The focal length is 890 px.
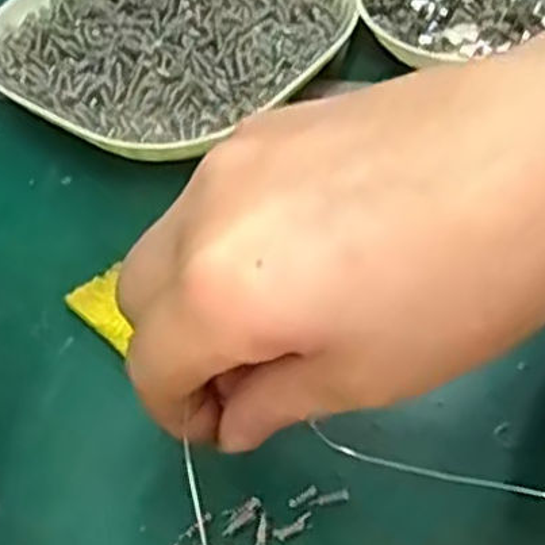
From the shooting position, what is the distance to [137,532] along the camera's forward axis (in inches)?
9.93

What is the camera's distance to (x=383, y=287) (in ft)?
0.582

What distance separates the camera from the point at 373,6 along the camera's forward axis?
385 millimetres

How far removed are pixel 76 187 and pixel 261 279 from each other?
19.0 centimetres

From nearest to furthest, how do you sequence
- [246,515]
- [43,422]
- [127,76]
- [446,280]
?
[446,280] → [246,515] → [43,422] → [127,76]

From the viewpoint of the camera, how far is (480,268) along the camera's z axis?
6.92 inches

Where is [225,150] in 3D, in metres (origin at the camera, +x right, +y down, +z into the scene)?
(-0.010, -0.026, 0.196)

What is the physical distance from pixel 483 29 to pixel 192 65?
4.78 inches

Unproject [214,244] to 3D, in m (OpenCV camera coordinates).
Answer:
(-0.012, -0.006, 0.182)

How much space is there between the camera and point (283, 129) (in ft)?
0.643

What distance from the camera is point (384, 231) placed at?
17.6cm

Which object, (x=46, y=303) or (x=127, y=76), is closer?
(x=46, y=303)

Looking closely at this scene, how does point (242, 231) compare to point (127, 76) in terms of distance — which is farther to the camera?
point (127, 76)

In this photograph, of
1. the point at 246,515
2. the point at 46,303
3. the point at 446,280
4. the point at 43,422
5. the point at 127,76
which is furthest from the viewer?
the point at 127,76

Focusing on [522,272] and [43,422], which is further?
[43,422]

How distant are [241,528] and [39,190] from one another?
0.556 ft

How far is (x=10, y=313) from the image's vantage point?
0.308 m

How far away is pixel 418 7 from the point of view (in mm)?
393

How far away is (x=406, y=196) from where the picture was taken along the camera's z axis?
0.579 ft

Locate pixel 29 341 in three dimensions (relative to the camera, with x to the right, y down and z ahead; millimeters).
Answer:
(-84, 23, 300)

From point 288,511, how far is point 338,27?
0.211 m

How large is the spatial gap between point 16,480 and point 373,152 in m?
0.156

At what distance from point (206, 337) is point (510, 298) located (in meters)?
0.062
